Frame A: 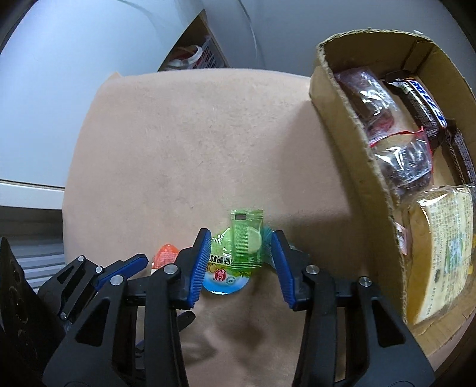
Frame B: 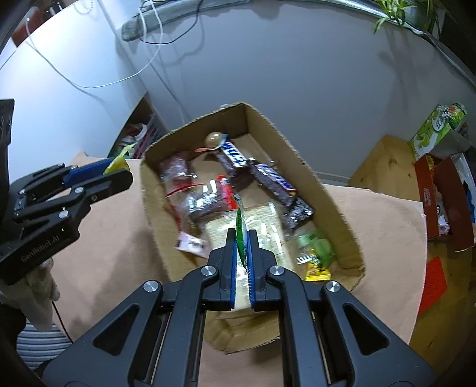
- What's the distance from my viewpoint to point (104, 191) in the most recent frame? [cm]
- It's about 11.0 centimeters away.
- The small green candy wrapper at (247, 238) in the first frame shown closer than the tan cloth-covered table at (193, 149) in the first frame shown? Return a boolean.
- True
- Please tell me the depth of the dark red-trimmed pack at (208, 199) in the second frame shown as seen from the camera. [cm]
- Approximately 21.1 centimeters.
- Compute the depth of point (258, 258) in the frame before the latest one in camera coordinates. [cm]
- 12.4 centimeters from the camera.
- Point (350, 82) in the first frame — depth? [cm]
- Approximately 9.2 centimeters.
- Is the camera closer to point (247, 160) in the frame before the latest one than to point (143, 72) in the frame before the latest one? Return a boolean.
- True
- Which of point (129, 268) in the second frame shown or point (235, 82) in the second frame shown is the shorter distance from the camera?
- It's point (129, 268) in the second frame shown.
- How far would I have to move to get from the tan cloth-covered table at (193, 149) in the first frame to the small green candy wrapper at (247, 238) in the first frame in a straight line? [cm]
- approx 8.5 centimeters
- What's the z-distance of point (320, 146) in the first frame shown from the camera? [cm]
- Looks like 12.5 centimeters.
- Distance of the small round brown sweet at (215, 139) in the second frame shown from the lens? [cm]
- Its depth is about 23.9 centimeters.
